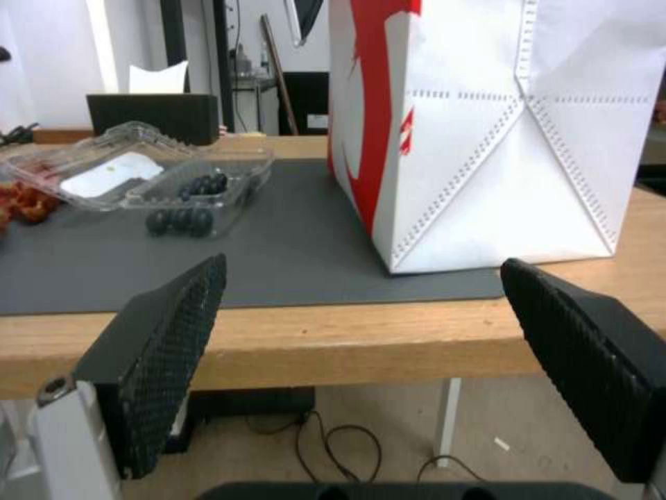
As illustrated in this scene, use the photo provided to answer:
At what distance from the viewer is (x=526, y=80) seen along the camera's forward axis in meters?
0.234

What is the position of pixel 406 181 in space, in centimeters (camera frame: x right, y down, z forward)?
(4.9, -3.7, 23.1)

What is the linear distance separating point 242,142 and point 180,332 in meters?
0.692

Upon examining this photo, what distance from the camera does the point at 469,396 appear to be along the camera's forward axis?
49.85 inches

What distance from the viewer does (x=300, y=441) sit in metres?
1.100

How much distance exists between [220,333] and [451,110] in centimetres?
18.4

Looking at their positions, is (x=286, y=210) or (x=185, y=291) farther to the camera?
(x=286, y=210)

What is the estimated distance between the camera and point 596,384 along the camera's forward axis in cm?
7.9

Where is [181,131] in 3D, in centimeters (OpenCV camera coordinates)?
(-31.6, -18.8, 69.2)

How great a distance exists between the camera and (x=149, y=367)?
7.5 cm

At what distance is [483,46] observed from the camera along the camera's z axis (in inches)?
8.64

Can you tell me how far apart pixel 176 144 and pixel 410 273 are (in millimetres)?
375

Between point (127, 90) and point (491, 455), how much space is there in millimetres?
1289

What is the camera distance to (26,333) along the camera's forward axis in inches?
8.17

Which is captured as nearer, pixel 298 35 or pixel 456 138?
pixel 456 138

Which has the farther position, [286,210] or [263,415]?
[263,415]

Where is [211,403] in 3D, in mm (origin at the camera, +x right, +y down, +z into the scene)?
(-429, 390, 1171)

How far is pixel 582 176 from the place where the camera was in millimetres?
258

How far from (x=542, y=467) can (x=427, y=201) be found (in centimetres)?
113.3

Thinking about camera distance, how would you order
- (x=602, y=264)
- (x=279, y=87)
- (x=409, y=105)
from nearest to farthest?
(x=409, y=105), (x=602, y=264), (x=279, y=87)

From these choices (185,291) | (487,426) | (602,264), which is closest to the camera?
(185,291)

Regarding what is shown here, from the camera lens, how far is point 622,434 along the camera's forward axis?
73 millimetres

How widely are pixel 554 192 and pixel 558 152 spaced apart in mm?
23
